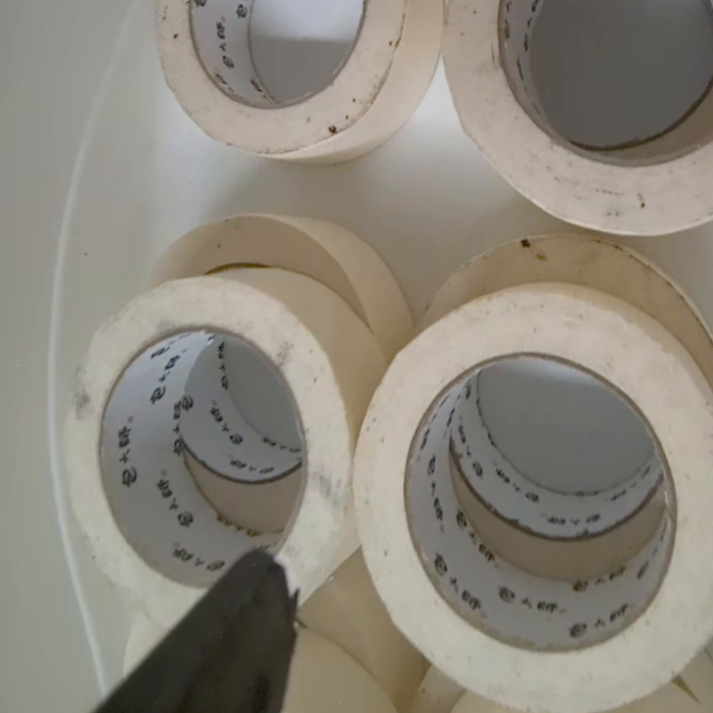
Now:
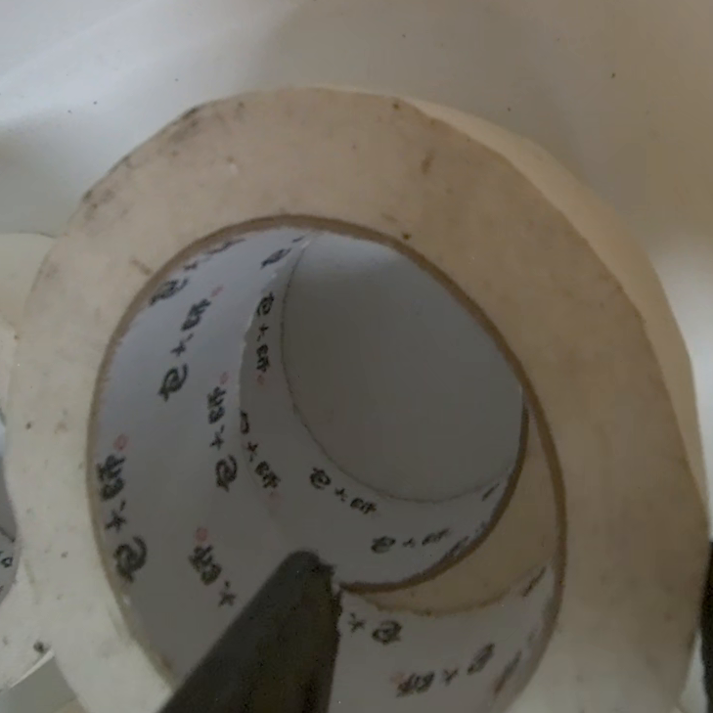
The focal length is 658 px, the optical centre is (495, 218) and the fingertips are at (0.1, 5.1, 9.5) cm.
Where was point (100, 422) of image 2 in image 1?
out of view
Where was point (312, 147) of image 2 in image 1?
out of view
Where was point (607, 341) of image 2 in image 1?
out of view
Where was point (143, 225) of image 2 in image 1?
out of view
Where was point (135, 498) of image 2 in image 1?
[514, 5]
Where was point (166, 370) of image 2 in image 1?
out of view
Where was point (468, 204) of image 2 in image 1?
out of view
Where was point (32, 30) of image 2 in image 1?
out of view
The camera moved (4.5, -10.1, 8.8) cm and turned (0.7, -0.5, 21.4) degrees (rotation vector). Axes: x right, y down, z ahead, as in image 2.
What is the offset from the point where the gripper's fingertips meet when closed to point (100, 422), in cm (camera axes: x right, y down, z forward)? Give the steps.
Match in image 1: out of view, so can't triangulate
Depth by eye ≈ 10.7 cm
Right of the camera ≈ -6.5 cm
Down from the camera ≈ 3.1 cm
Offset = (right, down, depth) − fingertips = (-6.5, 3.1, 10.7) − (0.1, 5.1, 9.5) = (-6.6, -2.0, 1.2) cm
Between the fingers? no
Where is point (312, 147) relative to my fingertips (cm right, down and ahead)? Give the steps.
Match in image 1: out of view, so can't triangulate
Depth by eye ≈ 9.2 cm
Right of the camera = (x − centre x) × depth ÷ focal length = (312 − 495) × 9.2 ÷ 658 = -2.6 cm
Down from the camera = (y − centre y) × depth ÷ focal length = (147 − 218) × 9.2 ÷ 658 = -1.0 cm
Offset = (right, down, depth) − fingertips = (-2.6, -1.0, 9.2) − (0.1, 5.1, 9.5) = (-2.7, -6.1, -0.3) cm
Between the fingers? no
